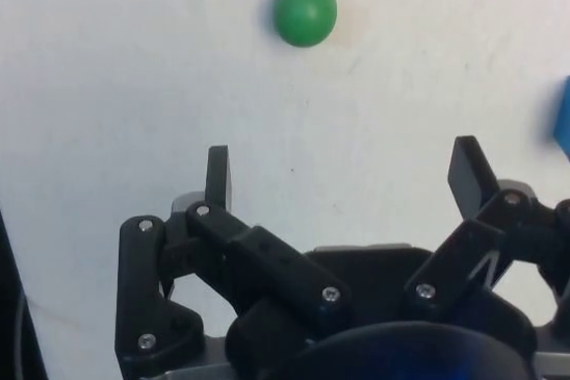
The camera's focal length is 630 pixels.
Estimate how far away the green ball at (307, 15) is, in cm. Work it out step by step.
Physical size ≈ 4.4 cm
Edge pixels: (271, 15), (337, 15)
Apparent size = 337 - 271 = 66 px
Distance from the camera = focal length · physical size / apparent size = 630 · 4.4 / 66 = 42.0 cm
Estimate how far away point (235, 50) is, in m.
0.471
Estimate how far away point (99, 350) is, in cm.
68.6
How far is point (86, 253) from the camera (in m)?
0.601
